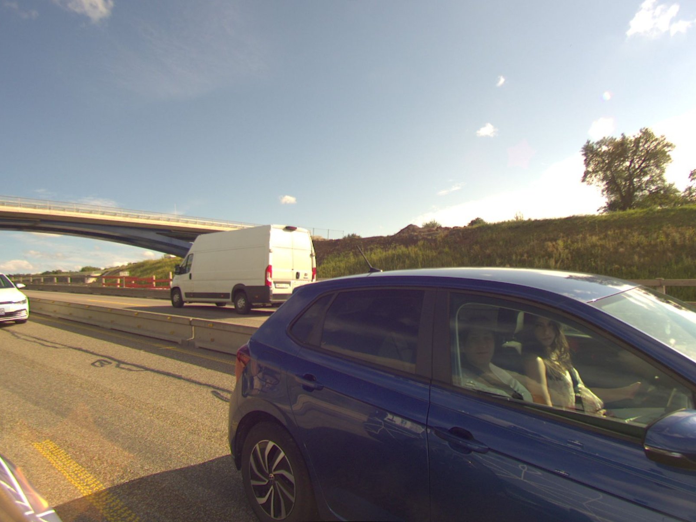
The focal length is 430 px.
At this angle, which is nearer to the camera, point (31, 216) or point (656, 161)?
point (31, 216)

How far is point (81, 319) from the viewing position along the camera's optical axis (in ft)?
38.9

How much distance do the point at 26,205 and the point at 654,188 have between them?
77332mm

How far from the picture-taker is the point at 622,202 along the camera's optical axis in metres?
59.1

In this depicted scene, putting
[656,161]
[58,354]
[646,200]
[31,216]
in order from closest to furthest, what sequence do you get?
[58,354], [31,216], [656,161], [646,200]

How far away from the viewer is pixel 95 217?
49756 millimetres

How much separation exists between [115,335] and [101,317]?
1659mm

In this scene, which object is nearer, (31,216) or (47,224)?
(31,216)

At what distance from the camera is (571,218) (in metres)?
47.7

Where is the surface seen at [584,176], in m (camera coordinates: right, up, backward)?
(34.52, 11.97, -62.76)

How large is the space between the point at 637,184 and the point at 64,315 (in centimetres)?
6464

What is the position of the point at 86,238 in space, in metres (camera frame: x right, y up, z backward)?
(-33.81, 2.85, -56.73)

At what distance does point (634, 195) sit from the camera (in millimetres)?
57596

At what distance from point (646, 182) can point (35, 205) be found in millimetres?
76086

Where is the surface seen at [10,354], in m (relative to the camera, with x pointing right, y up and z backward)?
(-5.97, -1.61, -7.78)

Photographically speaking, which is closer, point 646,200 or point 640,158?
point 640,158

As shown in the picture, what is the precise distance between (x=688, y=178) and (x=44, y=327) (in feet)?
193

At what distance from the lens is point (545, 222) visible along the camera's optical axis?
4896 cm

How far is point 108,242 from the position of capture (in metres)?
58.8

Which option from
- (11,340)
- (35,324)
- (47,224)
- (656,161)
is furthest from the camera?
(656,161)

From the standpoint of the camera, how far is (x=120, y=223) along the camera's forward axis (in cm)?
5185

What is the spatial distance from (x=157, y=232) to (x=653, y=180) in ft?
222

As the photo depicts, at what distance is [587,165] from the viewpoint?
63.1 m
